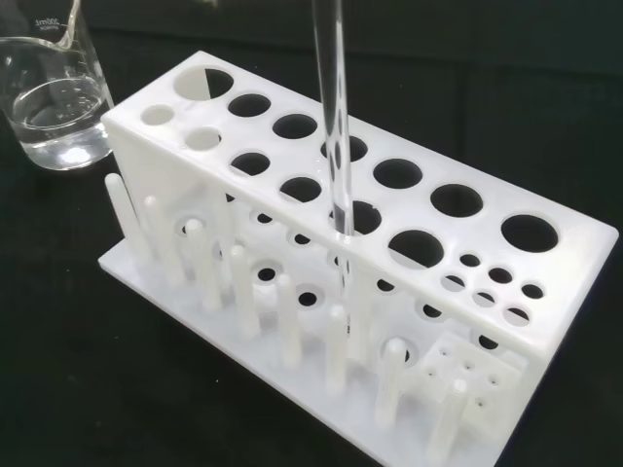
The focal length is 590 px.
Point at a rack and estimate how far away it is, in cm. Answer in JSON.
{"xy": [320, 273], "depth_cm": 32.8}
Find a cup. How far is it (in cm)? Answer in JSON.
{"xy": [50, 92], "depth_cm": 35.7}
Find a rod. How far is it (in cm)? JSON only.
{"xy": [335, 125], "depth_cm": 19.0}
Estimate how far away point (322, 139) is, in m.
0.27
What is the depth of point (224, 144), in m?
0.27
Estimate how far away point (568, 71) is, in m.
0.45
